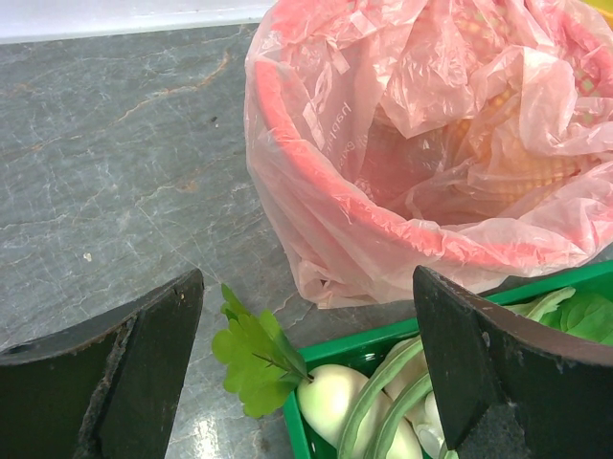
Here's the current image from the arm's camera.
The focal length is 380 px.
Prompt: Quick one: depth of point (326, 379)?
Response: 11.3 in.

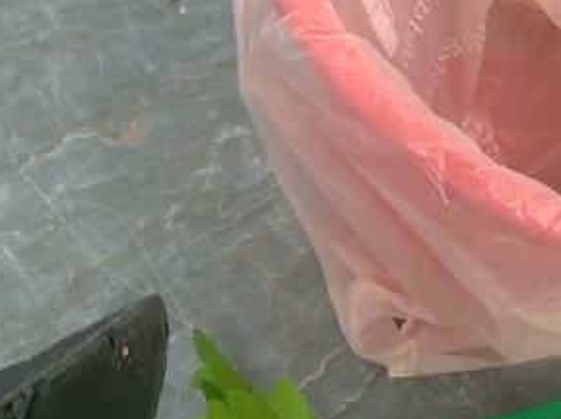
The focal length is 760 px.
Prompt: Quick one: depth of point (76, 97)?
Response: 17.9 in.

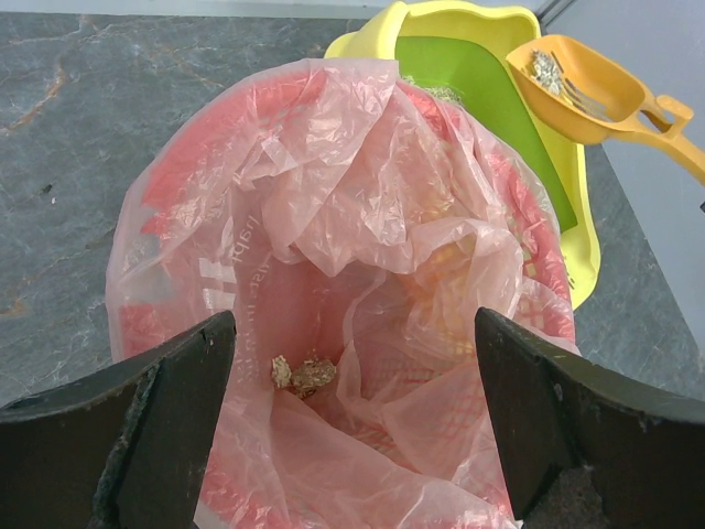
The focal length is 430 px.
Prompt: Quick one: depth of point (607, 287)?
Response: 25.4 in.

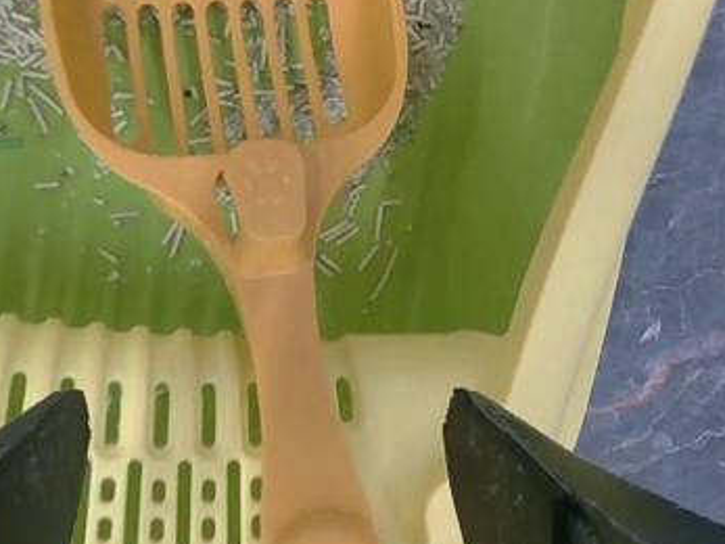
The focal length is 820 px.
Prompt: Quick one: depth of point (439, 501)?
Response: 8.2 in.

